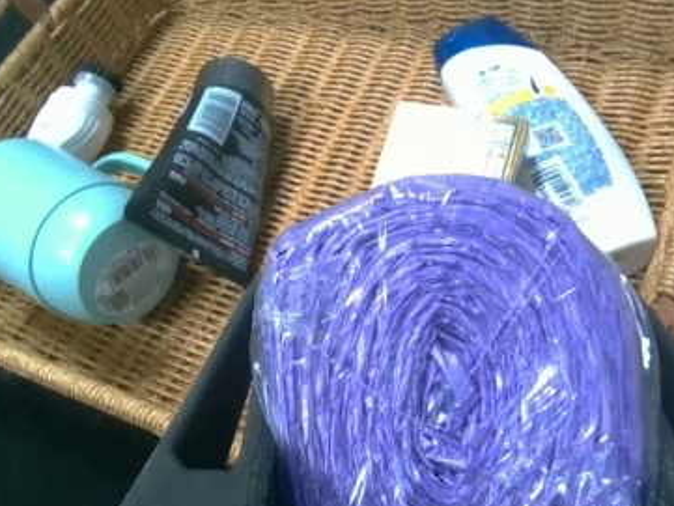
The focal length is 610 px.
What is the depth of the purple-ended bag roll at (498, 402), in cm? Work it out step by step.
Real size ≈ 5.2 cm
Opposite edges: (262, 402), (645, 402)
Size in pixels = 645 - 262 = 383 px
Distance = focal length · real size / size in pixels = 610 · 5.2 / 383 = 8.3 cm
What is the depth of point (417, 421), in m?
0.081
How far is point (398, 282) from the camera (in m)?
0.086
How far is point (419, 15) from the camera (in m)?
0.383
